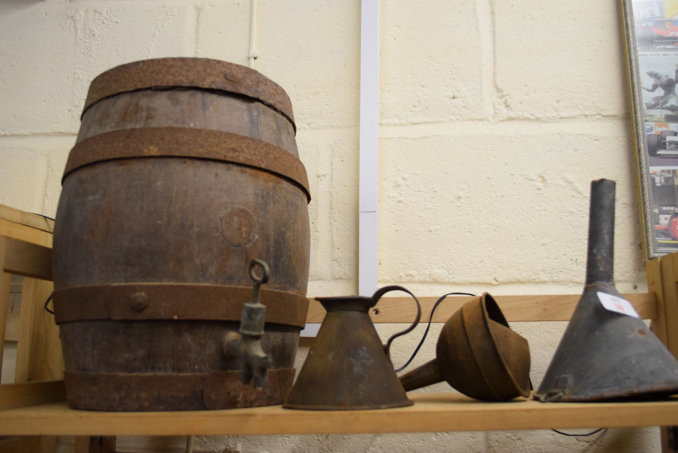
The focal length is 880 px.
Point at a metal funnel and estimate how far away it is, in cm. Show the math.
Position in the image: (477, 355)
Edge pixels: (400, 377), (529, 348)
Size in pixels = sqrt((529 - 400)**2 + (377 - 348)**2) = 132 px
Actual size ~ 15.0 cm
Depth = focal length * actual size / size in pixels = 880 * 15.0 / 132 = 100.0 cm
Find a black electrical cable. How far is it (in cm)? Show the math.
Position in the image: (429, 326)
Edge pixels: (397, 372), (453, 292)
Size in pixels = sqrt((453 - 397)**2 + (372 - 292)**2) = 98 px
Actual size ~ 13.4 cm
Depth = focal length * actual size / size in pixels = 880 * 13.4 / 98 = 120.3 cm
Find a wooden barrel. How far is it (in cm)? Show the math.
Position in the image: (178, 235)
Edge pixels: (156, 409), (200, 58)
Size in pixels = sqrt((200 - 156)**2 + (409 - 58)**2) = 354 px
Actual size ~ 38.7 cm
Depth = focal length * actual size / size in pixels = 880 * 38.7 / 354 = 96.2 cm
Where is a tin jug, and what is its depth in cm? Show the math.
Position in the image: (350, 360)
Edge pixels: (329, 409), (384, 286)
Size in pixels = sqrt((384 - 329)**2 + (409 - 286)**2) = 135 px
Actual size ~ 14.8 cm
Depth = focal length * actual size / size in pixels = 880 * 14.8 / 135 = 96.5 cm
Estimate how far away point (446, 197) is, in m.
1.38
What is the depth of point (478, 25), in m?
1.44
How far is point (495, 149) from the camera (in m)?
1.39
